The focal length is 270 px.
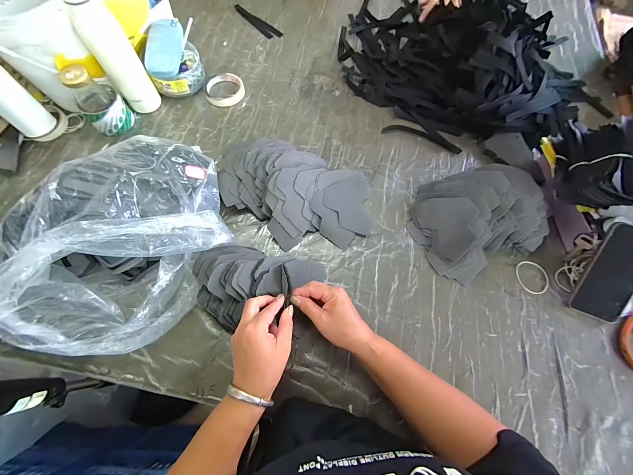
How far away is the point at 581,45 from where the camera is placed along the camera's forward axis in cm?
66.7

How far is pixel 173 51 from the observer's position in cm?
56.4

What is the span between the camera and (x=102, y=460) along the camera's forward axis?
725 mm

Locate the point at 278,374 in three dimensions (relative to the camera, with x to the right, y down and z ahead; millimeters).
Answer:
(-47, 170, 332)

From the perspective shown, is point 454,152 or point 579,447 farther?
point 454,152

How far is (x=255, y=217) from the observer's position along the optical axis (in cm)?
51.9

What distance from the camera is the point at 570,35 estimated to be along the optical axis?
0.68 meters

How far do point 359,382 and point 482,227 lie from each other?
0.34 meters

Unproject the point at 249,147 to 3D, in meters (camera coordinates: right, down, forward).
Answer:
(-0.129, -0.174, 0.517)

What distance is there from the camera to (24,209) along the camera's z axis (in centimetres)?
37.7

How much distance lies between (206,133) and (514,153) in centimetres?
66.5

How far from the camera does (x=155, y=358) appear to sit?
1.380 feet

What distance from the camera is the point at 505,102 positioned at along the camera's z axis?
1.800 ft

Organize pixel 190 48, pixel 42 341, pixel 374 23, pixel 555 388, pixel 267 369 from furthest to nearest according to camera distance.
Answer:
pixel 374 23 > pixel 190 48 > pixel 555 388 > pixel 42 341 > pixel 267 369

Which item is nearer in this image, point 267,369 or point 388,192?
point 267,369

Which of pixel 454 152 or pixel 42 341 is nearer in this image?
pixel 42 341

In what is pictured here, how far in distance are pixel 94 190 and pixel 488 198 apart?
622mm

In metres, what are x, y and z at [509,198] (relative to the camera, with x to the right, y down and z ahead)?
(0.338, -0.069, 0.470)

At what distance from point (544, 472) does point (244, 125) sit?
714 mm

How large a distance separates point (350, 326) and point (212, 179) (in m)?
0.32

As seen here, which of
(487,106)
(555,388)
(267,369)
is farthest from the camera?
(487,106)

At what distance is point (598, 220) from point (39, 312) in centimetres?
88.9

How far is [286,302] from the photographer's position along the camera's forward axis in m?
0.41
